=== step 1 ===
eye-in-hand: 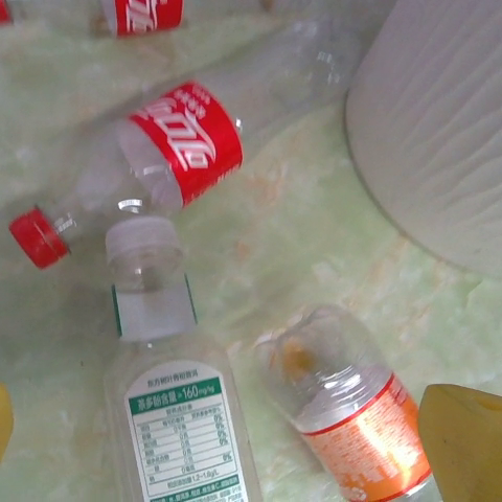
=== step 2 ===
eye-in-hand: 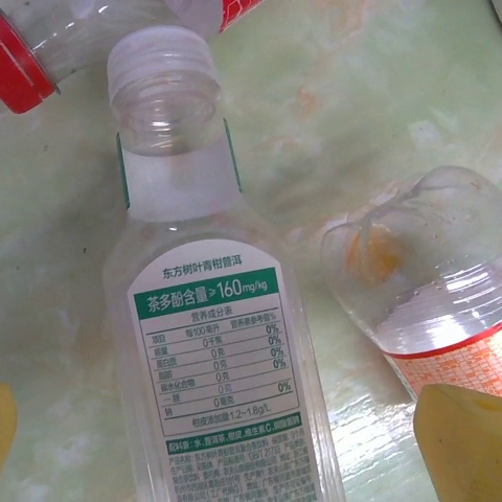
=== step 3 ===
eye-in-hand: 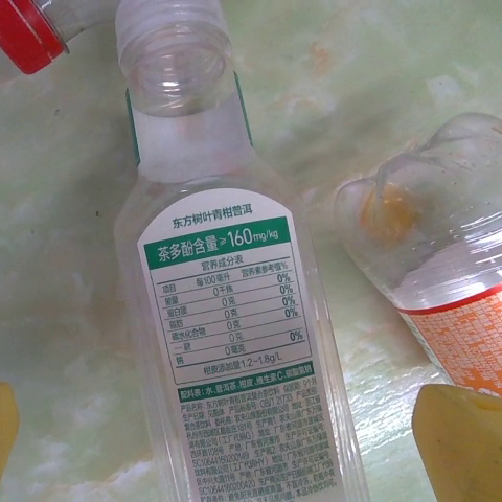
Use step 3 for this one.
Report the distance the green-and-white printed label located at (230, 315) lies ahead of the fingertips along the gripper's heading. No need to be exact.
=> about 2cm
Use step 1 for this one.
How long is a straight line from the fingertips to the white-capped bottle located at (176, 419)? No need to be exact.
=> about 9cm
